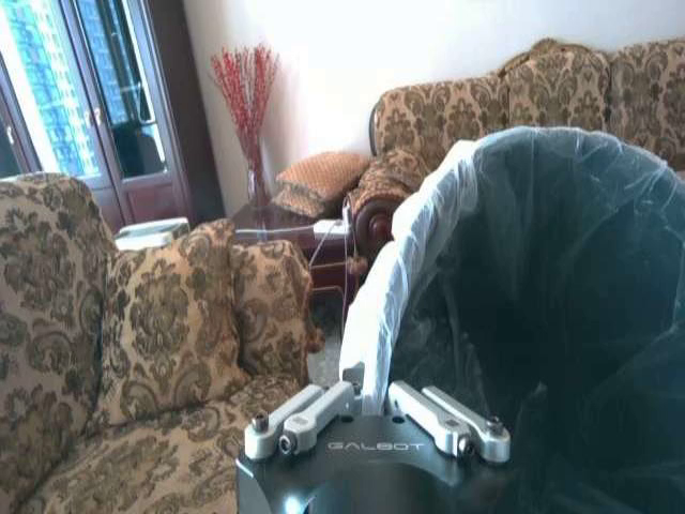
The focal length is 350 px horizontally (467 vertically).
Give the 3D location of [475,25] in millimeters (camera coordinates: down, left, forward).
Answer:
(-1037, -749, 2040)

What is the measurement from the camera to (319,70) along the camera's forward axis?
2.182 meters

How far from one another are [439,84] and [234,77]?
3.907 feet

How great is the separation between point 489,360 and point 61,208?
121.8cm

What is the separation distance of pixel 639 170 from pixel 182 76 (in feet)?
7.646

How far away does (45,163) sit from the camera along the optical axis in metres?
2.018

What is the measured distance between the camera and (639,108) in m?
1.775

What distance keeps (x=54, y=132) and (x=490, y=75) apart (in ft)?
8.553

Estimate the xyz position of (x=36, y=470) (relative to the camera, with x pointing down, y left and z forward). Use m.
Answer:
(0.374, 0.736, 0.807)

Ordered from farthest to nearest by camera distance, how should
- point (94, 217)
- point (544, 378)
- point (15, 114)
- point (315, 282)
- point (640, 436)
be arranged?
point (15, 114) → point (315, 282) → point (94, 217) → point (544, 378) → point (640, 436)

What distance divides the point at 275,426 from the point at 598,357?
0.778ft

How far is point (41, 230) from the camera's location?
939mm

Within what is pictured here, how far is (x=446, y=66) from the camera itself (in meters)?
2.108

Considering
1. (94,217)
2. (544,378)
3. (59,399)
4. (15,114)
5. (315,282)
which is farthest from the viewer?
(15,114)

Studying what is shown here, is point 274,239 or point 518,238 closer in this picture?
point 518,238

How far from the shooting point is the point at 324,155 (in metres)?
2.039

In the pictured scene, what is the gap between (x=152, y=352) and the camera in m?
0.936

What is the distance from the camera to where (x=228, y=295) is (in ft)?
3.272

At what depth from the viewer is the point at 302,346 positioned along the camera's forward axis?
3.350 ft

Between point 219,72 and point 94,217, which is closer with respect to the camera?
point 94,217

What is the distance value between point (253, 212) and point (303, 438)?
2.165m

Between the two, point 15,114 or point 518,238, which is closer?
point 518,238

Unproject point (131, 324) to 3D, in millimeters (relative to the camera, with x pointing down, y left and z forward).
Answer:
(138, 608, 957)
